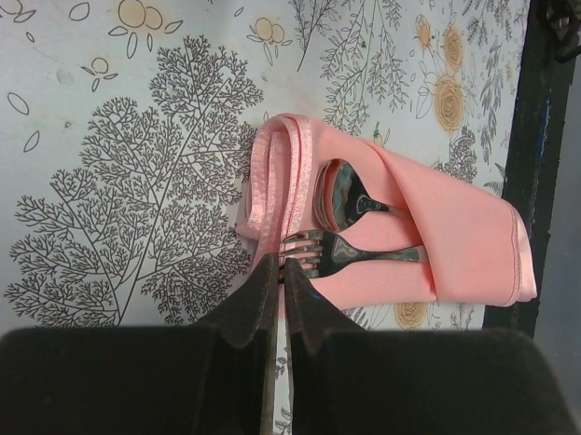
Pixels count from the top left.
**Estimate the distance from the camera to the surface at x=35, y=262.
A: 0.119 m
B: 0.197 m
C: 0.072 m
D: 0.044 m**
A: 0.119 m

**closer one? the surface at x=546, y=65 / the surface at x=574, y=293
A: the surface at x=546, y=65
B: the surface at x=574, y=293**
A: the surface at x=546, y=65

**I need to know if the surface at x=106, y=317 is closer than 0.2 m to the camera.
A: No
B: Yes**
B: Yes

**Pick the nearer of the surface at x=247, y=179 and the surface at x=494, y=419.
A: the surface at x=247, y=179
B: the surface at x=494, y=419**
B: the surface at x=494, y=419

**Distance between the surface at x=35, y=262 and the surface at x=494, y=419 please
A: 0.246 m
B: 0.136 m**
B: 0.136 m

